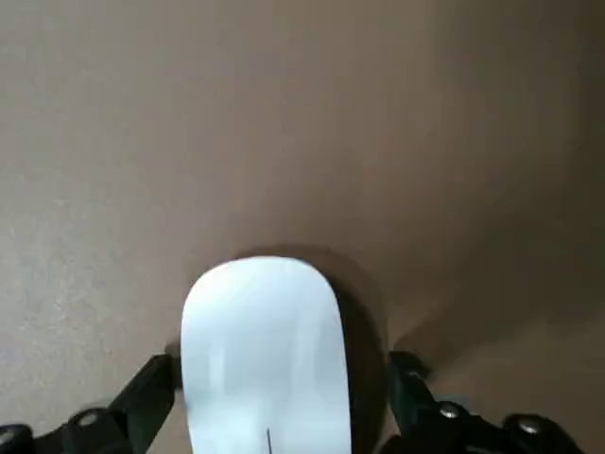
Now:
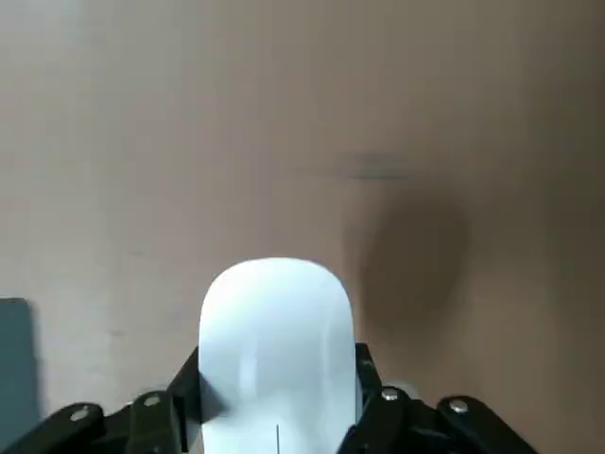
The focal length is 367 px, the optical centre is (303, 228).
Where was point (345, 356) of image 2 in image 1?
moved
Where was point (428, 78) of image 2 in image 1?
out of view
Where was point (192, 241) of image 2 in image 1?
out of view
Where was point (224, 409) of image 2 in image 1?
moved
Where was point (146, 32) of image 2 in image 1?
out of view
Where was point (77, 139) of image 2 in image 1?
out of view
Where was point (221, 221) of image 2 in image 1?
out of view
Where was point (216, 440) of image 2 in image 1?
moved
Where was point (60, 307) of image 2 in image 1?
out of view
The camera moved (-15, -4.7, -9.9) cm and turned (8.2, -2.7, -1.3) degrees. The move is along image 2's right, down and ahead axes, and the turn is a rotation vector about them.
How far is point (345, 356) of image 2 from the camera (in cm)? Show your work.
In image 1: it moved, so can't triangulate
Depth ≈ 13.5 cm
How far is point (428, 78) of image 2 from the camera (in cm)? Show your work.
In image 1: out of view, so can't triangulate
Depth ≈ 23.8 cm
